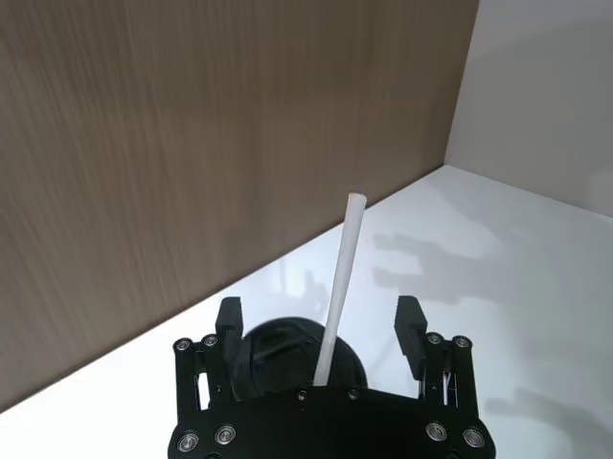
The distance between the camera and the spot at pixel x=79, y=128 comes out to 25.5 cm.
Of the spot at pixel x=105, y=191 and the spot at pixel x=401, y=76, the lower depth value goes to the spot at pixel x=105, y=191.
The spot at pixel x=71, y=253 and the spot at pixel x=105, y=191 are 5.4 cm apart.
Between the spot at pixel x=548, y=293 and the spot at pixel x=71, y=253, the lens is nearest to the spot at pixel x=71, y=253.
